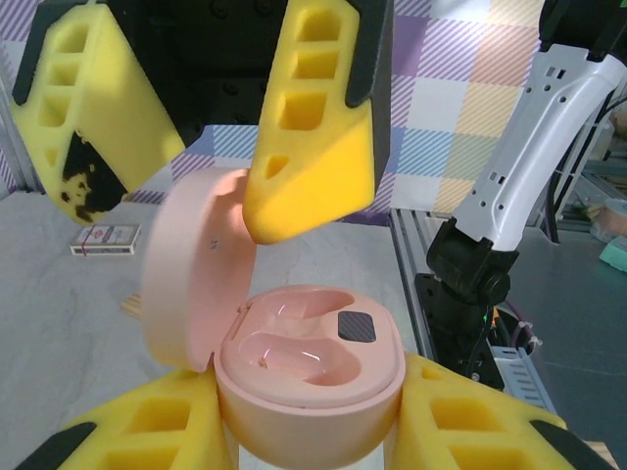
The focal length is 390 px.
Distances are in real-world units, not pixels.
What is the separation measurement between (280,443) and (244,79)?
0.130 metres

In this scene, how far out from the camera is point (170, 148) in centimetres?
14.7

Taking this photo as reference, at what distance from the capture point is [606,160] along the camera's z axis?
1.050 meters

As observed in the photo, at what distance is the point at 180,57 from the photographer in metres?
0.148

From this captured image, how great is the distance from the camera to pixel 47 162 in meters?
0.101

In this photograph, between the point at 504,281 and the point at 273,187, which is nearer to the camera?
the point at 273,187

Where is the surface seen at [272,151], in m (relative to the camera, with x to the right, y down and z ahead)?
(-0.008, -0.019, 0.086)

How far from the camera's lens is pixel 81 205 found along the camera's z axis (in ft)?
0.347

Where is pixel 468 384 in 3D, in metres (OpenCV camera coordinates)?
(0.030, 0.028, 0.071)

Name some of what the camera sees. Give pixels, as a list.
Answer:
- pink charging case (313, 382)

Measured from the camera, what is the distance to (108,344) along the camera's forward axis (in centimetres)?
44.4

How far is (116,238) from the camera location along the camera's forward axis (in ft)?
1.941

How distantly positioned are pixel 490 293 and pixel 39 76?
0.414m

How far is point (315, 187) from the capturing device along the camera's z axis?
8.7cm

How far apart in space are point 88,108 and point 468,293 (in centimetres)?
39.6

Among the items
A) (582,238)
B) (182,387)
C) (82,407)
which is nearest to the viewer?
(182,387)

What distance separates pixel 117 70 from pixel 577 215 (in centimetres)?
93.1

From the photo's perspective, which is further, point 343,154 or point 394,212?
point 394,212
